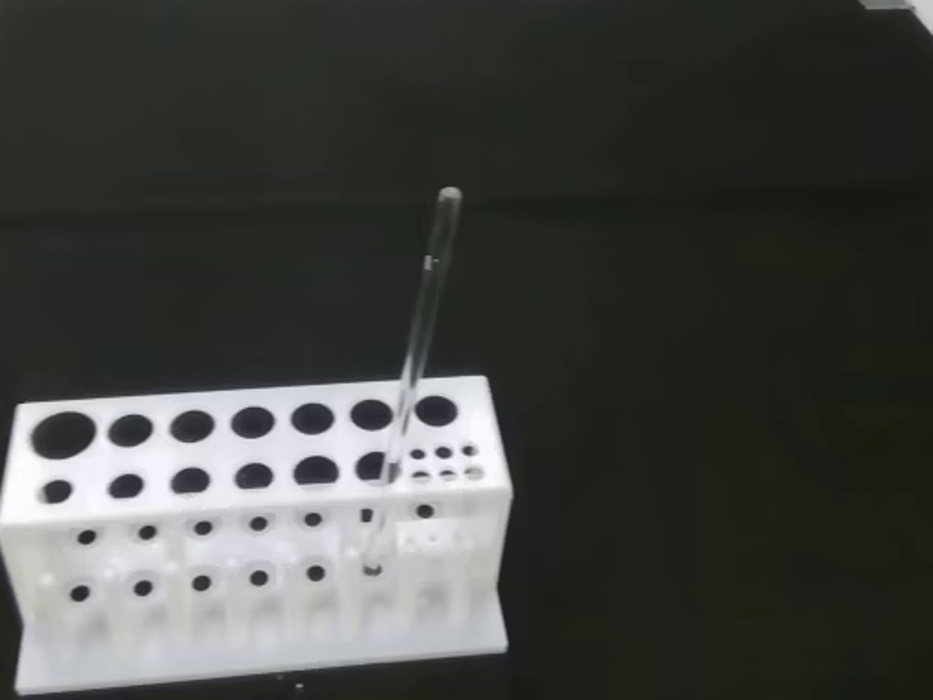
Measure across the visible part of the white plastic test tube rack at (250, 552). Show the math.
True span ≈ 22.9 cm
Edges: (0, 550), (508, 511)
Apparent span = √((508 - 0)² + (550 - 511)²) = 509 px
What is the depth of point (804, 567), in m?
0.598
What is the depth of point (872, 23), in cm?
104.4
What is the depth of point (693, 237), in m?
0.799
